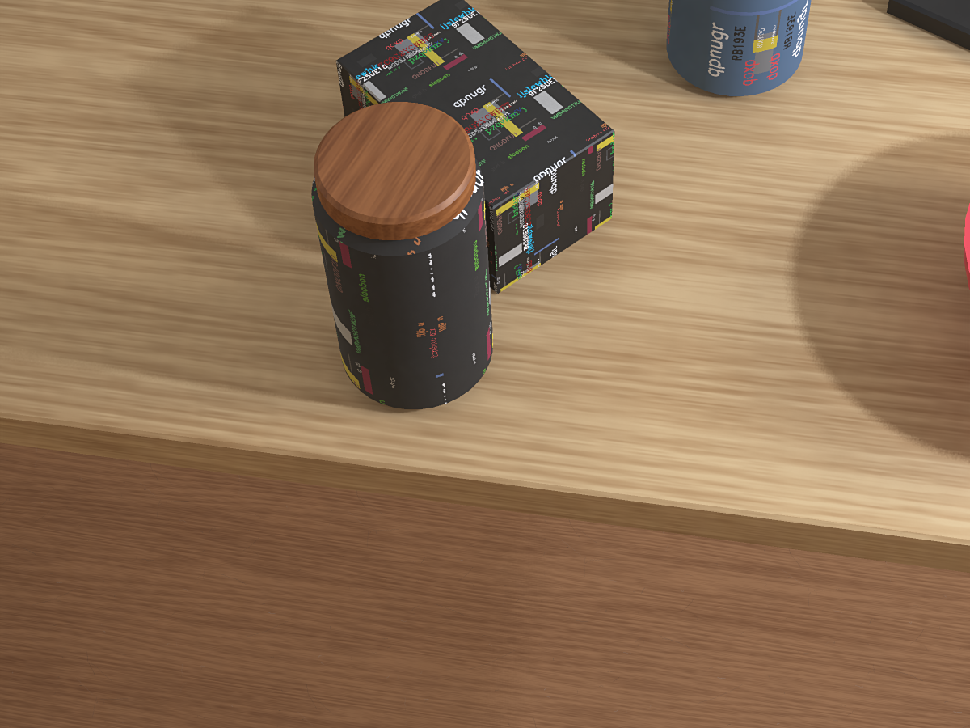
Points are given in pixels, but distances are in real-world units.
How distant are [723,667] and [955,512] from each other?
0.884 meters

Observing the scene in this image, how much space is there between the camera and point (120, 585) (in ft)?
5.774

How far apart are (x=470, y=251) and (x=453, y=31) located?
0.184 m

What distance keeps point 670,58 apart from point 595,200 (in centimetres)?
12.7

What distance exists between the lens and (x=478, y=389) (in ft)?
2.880

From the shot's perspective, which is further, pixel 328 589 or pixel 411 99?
pixel 328 589

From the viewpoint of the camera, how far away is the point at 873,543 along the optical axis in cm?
83.3

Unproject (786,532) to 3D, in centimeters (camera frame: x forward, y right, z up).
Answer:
(83.9, 14.5, -8.1)

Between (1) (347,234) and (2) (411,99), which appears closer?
(1) (347,234)

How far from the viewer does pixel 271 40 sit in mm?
1023

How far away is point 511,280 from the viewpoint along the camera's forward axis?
2.985 feet

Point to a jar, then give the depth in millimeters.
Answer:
(405, 253), 763 millimeters

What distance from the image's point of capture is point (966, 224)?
2.763ft

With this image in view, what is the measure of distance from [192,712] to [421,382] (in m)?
0.929

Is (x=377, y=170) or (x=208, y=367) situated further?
(x=208, y=367)

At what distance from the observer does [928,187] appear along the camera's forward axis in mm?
941

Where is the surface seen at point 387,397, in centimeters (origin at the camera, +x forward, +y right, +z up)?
(86.1, -4.8, -1.7)

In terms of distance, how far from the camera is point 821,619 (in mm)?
1708
